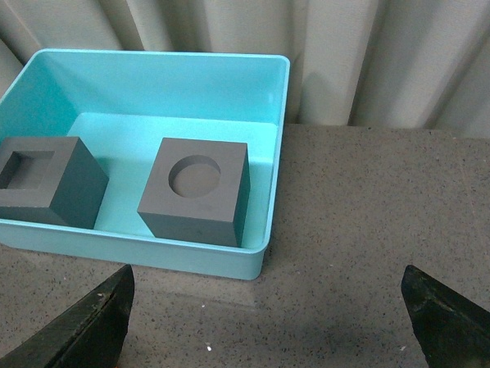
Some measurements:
Only counting the approach direction, the cube at pixel (x=47, y=180) is forward of the fingertip plane by 21.3 cm.
To center on the cube at pixel (x=47, y=180), the arm must translate left.
From the end effector fingertips to the box at pixel (x=122, y=102) it is 42.2 cm.
